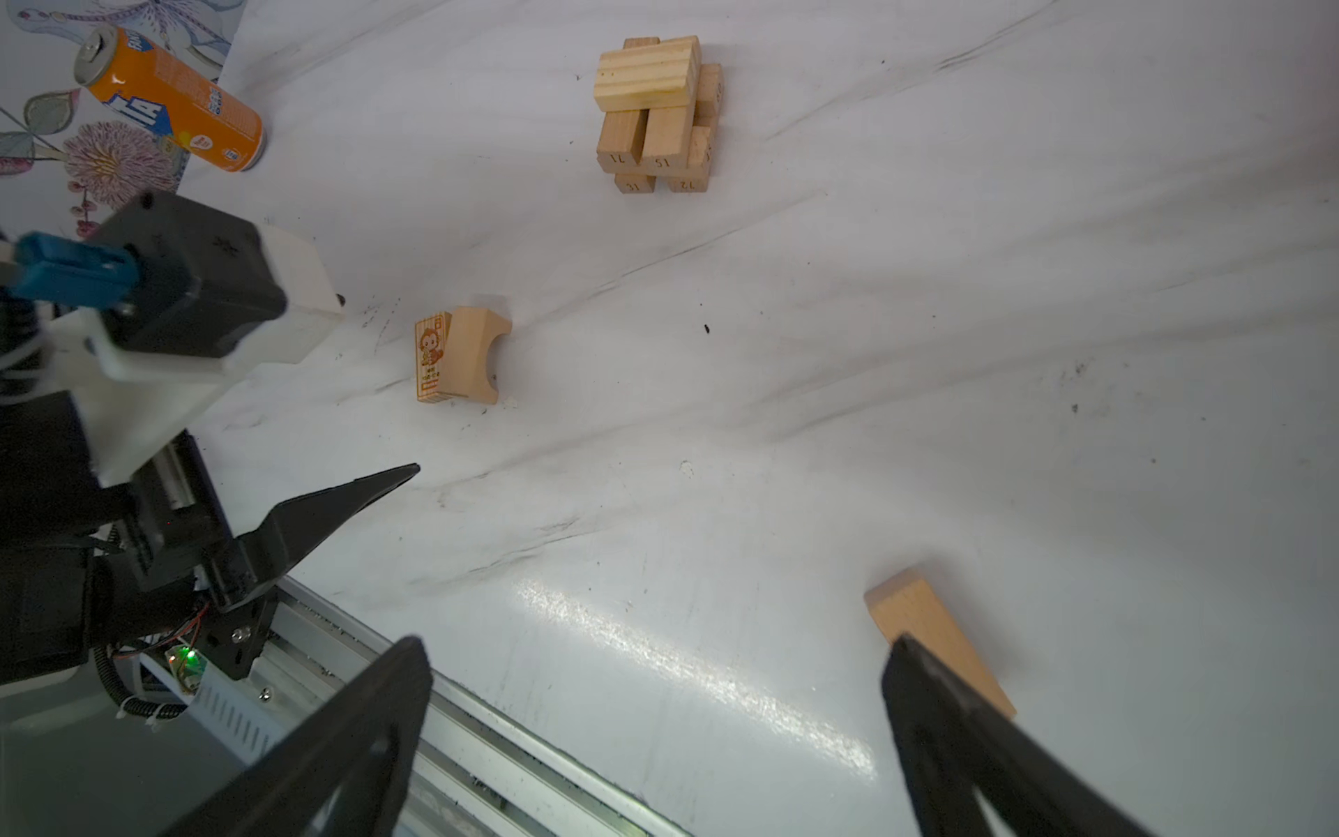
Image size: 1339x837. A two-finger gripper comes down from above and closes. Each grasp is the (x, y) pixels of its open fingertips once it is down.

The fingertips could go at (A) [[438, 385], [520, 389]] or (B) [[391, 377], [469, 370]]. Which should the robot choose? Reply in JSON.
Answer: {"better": "A", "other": "finger_hits_object"}

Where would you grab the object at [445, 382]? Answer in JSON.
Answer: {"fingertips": [[471, 414], [488, 306]]}

